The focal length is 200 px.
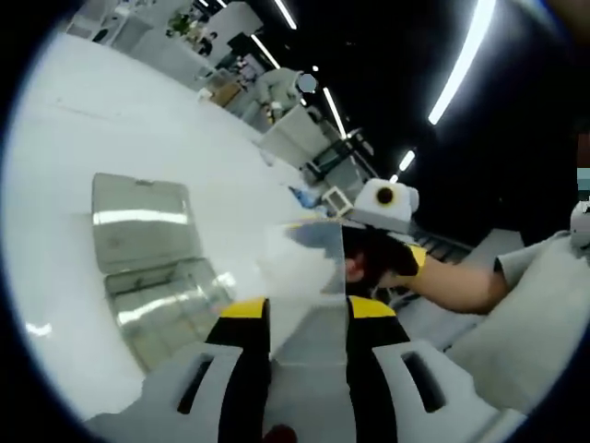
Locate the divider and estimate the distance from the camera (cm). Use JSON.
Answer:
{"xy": [309, 277], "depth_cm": 9.8}

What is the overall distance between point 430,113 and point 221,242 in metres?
3.26

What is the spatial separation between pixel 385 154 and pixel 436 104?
2.93 metres

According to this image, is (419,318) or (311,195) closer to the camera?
(311,195)

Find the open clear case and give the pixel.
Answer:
(152, 257)

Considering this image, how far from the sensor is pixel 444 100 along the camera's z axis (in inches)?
68.56

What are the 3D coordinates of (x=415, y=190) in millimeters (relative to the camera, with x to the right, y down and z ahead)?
(160, -35, 245)

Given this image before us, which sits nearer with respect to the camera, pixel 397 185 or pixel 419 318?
pixel 397 185

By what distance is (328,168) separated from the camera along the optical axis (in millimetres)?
2239

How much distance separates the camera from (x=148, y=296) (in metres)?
0.18

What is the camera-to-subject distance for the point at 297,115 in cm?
114.2

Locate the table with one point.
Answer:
(111, 120)

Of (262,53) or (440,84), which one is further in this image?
(262,53)

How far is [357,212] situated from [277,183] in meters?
0.81

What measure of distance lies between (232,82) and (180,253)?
10.302 ft

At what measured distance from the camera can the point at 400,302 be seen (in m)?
2.21

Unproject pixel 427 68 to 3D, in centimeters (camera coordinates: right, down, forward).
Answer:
(183.6, -216.1, 182.5)

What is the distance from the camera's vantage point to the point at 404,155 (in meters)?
4.32

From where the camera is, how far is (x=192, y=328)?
0.20 meters

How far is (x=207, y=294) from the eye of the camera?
25.8 centimetres
